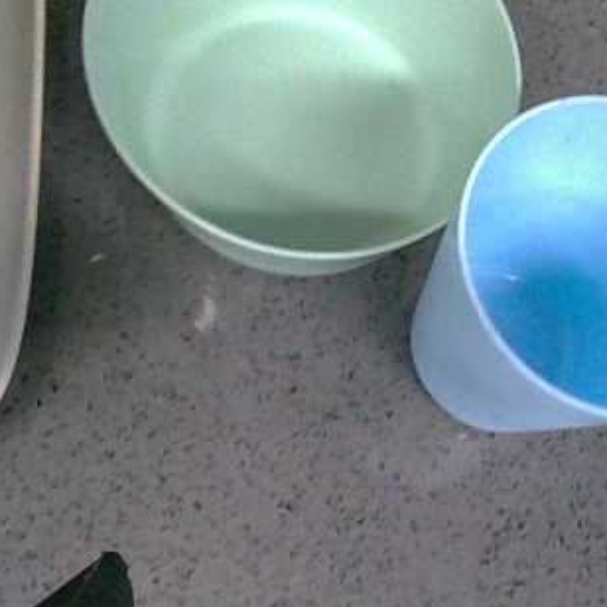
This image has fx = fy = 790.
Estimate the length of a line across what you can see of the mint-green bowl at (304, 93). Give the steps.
Real size ≈ 11.4 cm
Opposite edges: (95, 106), (517, 106)
Apparent size = 517 - 95 = 422 px
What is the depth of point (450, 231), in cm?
17.6
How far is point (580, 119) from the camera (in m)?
0.19
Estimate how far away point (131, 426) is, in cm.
22.7
